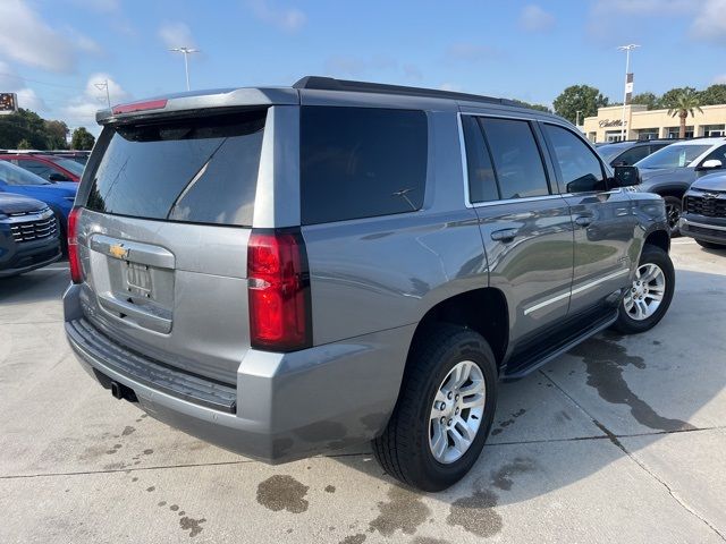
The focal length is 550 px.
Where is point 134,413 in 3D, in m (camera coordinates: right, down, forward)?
(-1.51, 0.93, 3.64)

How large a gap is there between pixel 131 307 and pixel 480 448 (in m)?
1.92

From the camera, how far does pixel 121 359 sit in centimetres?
265

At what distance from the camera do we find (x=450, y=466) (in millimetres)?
2760

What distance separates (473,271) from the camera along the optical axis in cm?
272

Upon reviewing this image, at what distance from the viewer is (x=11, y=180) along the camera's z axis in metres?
8.99

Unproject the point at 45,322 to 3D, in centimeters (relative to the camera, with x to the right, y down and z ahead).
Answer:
(-322, 51, 558)

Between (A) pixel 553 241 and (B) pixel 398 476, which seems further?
(A) pixel 553 241

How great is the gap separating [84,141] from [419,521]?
59.9 meters

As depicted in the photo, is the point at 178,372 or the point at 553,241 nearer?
the point at 178,372

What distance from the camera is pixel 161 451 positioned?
125 inches

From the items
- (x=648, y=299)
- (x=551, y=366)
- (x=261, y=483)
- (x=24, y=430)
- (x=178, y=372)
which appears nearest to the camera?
(x=178, y=372)

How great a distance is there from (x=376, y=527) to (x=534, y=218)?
1903 millimetres

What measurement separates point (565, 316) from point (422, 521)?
1.85 m

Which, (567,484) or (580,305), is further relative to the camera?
(580,305)

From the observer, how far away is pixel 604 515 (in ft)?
8.48

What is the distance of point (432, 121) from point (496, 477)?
187 centimetres

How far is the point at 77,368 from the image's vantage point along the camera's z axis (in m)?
4.39

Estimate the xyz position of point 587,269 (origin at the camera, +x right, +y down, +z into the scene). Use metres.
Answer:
(1.55, -0.02, 3.81)

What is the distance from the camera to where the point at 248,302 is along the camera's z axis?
2.07 meters

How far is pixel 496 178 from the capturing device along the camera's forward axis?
309cm

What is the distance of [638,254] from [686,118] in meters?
69.8

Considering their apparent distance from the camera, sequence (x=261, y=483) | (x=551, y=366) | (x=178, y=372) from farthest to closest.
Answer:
(x=551, y=366) > (x=261, y=483) > (x=178, y=372)
